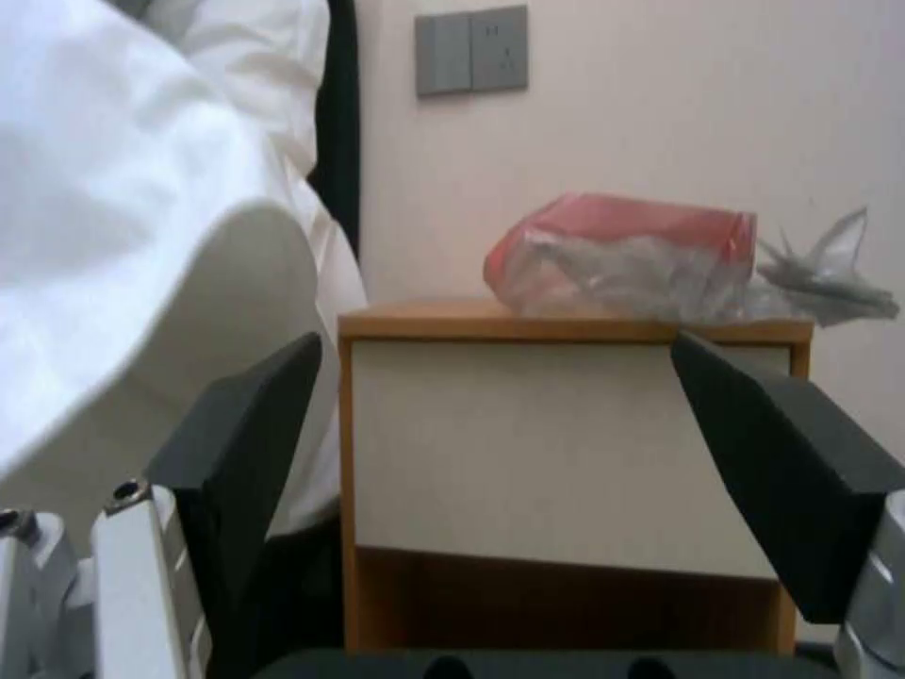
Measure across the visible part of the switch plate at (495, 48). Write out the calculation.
Physical span ≈ 8.5 cm
Edges: (471, 49), (527, 48)
Span in the image = √((527 − 471)² + (49 − 48)²) = 56 px
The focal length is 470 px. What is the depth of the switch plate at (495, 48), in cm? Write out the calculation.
Depth = focal length × physical span ÷ span in the image = 470 × 8.5 ÷ 56 = 71.3 cm
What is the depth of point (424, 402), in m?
0.408
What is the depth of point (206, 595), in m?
0.079
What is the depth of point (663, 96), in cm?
66.6
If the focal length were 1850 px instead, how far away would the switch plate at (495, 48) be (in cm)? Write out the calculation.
Depth = focal length × physical span ÷ span in the image = 1850 × 8.5 ÷ 56 = 280.8 cm
